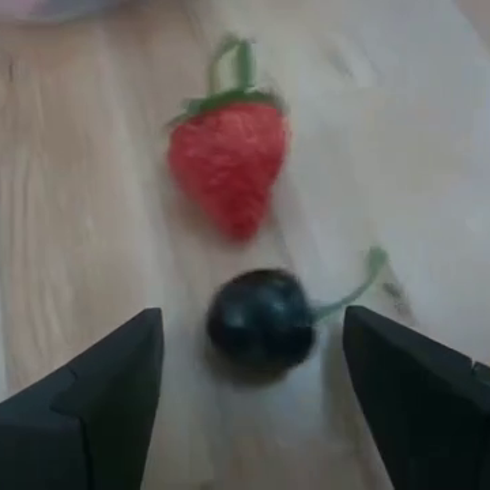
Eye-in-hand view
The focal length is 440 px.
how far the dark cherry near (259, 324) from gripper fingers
14 millimetres
